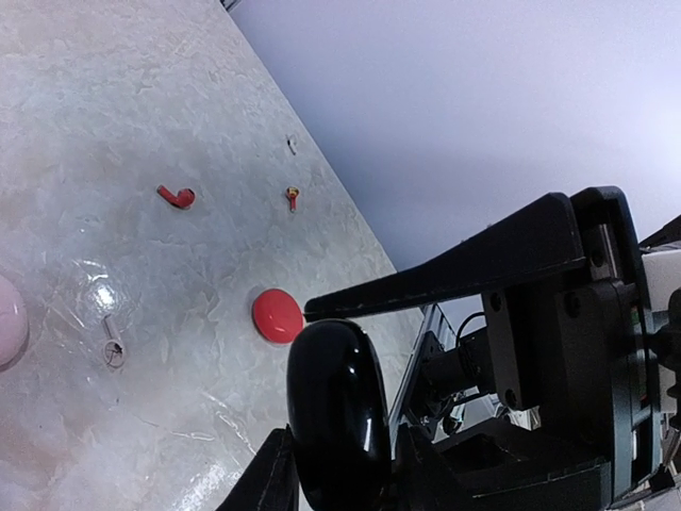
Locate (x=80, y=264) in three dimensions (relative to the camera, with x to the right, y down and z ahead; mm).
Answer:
(-167, 5, 200)

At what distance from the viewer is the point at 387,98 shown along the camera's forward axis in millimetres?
614

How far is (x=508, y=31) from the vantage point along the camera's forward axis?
1.657 feet

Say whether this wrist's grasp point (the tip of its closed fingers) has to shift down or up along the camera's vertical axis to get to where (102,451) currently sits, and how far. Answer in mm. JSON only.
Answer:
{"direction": "down", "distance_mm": 57}

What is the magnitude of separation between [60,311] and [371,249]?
45.8 centimetres

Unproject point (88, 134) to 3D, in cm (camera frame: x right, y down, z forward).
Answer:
(-20.2, -9.7, 24.2)

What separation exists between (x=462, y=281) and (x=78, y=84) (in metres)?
0.339

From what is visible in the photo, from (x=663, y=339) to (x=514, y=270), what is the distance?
5.3 centimetres

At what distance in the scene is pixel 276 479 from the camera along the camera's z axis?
0.226 ft

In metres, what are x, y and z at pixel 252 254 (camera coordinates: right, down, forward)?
(-0.084, -0.001, 0.348)

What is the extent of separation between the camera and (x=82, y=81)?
0.252 m

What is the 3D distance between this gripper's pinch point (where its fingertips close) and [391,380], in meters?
0.371

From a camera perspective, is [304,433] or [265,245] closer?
[304,433]

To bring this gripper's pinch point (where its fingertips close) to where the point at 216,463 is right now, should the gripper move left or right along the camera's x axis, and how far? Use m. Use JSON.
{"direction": "left", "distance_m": 0.084}

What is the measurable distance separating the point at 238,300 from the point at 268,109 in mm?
337

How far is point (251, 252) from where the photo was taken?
34.8 cm

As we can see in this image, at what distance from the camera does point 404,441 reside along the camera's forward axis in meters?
0.084

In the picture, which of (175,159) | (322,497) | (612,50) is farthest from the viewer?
(612,50)

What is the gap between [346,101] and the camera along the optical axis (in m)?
0.639

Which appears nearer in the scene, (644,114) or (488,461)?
(488,461)

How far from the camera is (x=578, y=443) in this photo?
0.093 m

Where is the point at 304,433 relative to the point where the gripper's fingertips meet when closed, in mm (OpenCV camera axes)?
(-9, -13, -21)

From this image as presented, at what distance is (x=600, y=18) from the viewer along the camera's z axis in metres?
0.436

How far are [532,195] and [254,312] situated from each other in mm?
506

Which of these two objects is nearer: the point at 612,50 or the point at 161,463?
the point at 161,463

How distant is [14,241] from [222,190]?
0.701ft

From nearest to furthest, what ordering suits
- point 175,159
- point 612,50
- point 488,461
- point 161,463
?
point 488,461 < point 161,463 < point 175,159 < point 612,50
